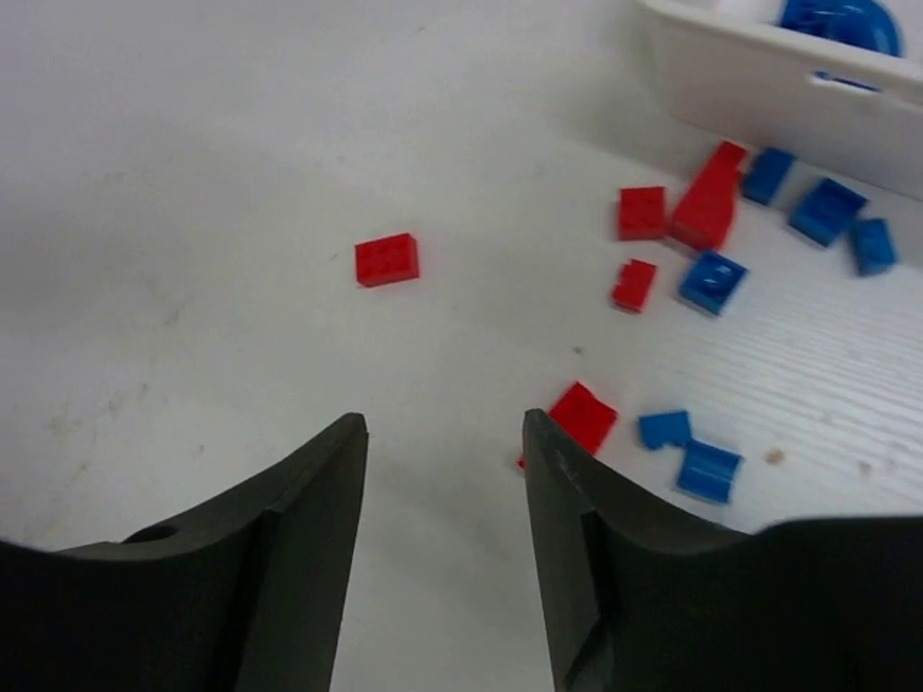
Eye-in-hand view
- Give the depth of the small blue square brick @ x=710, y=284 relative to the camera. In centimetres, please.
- 19 cm.
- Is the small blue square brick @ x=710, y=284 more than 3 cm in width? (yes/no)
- No.
